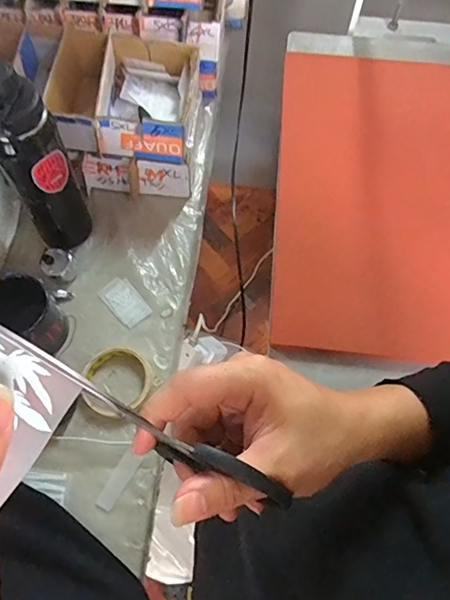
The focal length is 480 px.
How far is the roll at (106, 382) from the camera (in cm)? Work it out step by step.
Edge pixels: (117, 347), (117, 419)
Physical span: about 9.4 cm
Apparent span = 419 - 347 = 72 px
Distance = focal length * physical span / apparent span = 480 * 9.4 / 72 = 62.7 cm
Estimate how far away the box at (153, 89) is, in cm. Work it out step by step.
Edge pixels: (145, 40), (145, 158)
Physical span: about 17.1 cm
Apparent span = 158 - 40 = 118 px
Distance = focal length * physical span / apparent span = 480 * 17.1 / 118 = 69.6 cm
